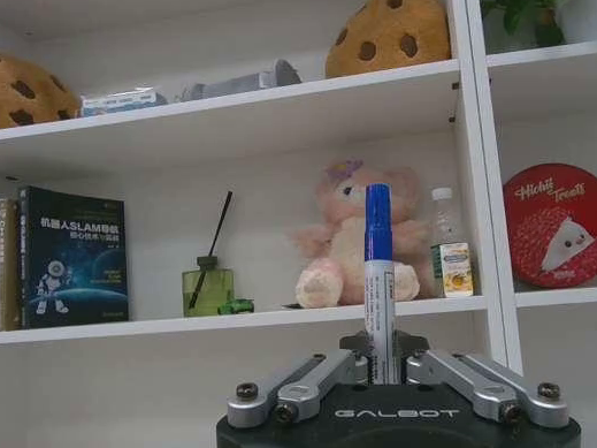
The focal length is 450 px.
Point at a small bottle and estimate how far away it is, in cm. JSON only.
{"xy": [217, 289], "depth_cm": 86.3}
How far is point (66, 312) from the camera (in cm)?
80.9
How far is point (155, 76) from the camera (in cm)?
97.6
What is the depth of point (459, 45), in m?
0.644
